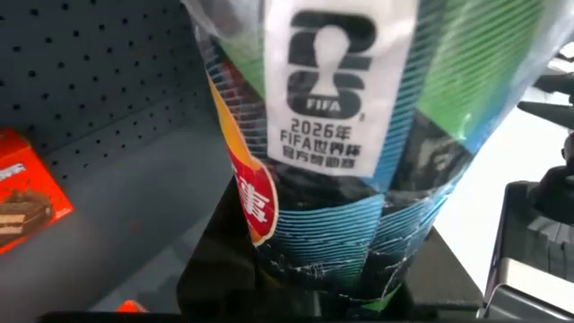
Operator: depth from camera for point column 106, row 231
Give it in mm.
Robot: 311
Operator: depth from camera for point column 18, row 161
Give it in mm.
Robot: 252
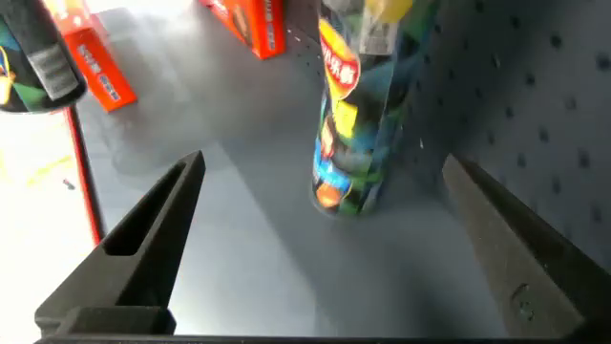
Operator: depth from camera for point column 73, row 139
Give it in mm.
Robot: 365
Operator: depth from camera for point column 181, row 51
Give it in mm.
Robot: 478
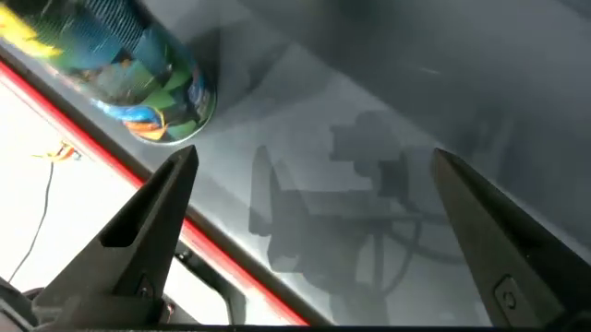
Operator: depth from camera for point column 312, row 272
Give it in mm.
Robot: 208
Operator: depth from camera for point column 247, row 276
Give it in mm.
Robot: 208
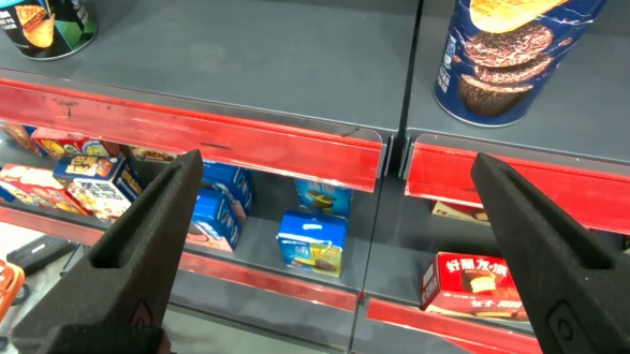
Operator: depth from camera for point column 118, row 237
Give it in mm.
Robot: 82
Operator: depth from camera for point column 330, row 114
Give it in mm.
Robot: 267
